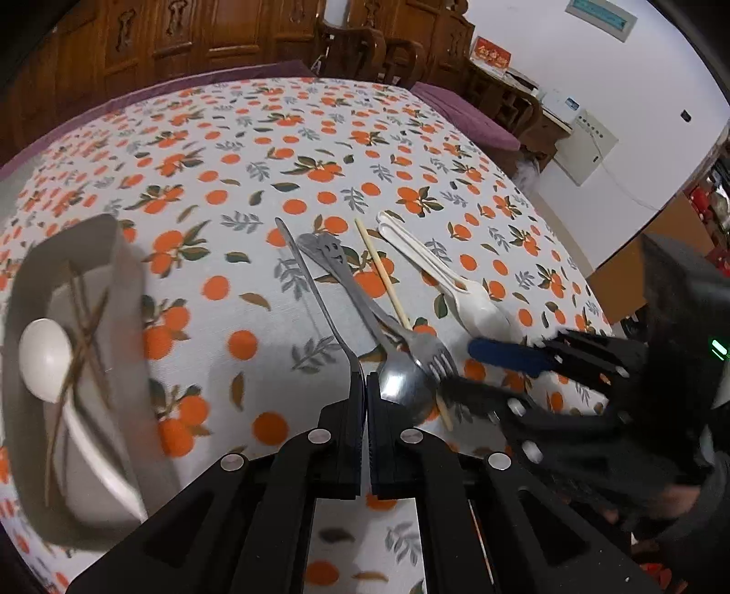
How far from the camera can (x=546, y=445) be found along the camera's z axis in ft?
0.303

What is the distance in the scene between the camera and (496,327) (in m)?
0.210

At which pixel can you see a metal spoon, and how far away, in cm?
(315,292), 20.3 cm

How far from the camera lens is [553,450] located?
0.288 ft

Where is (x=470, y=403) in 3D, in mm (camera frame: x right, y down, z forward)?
(57, 50, 138)

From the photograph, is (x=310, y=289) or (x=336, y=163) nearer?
(x=310, y=289)

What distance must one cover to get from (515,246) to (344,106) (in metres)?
0.354

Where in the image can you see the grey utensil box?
(114, 320)

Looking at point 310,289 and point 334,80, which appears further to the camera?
point 334,80

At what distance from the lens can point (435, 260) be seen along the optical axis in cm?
23.6

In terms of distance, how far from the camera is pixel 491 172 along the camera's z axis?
0.402 meters

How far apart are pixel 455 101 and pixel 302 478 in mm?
1343

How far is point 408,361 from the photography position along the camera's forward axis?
18.1 cm

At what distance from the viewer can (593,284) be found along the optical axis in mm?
1216

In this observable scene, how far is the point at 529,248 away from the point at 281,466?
372 millimetres

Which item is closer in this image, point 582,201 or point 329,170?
point 329,170

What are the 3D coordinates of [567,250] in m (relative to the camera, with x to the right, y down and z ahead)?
(1.234, -0.369, 1.349)

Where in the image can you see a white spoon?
(44, 359)

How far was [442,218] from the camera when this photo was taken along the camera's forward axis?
28.9 cm

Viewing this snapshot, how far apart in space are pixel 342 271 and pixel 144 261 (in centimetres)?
16.7
